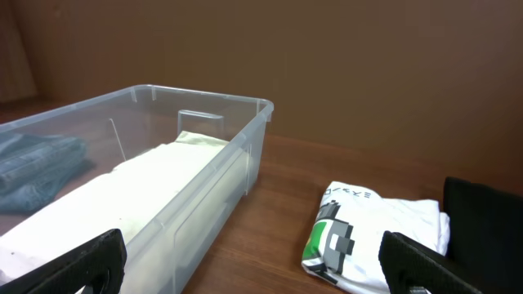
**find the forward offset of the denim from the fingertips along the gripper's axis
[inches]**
The denim is 9.1 inches ahead.

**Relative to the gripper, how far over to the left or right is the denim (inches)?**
Best guess: 11.3 inches left.

